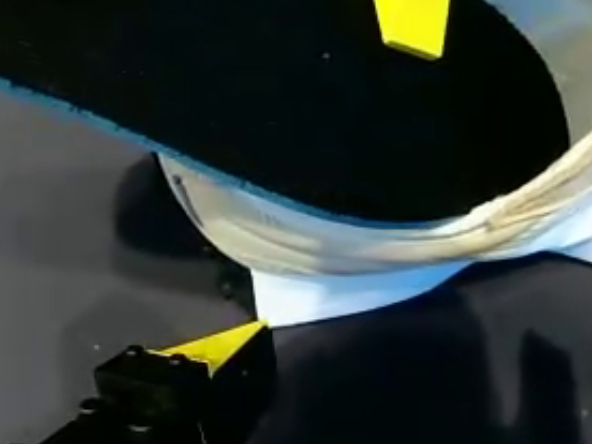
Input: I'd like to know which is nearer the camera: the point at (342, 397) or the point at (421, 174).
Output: the point at (421, 174)
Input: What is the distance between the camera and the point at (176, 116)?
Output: 2.9 inches
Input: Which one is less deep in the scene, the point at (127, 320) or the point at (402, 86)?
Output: the point at (402, 86)
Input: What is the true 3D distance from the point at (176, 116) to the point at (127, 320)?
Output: 6.4 inches
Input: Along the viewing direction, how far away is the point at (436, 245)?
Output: 4.4 inches
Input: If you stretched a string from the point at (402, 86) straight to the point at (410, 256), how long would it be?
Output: 1.7 inches
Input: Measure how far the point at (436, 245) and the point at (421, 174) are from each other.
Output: 0.8 inches
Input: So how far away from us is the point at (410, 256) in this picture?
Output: 4.6 inches
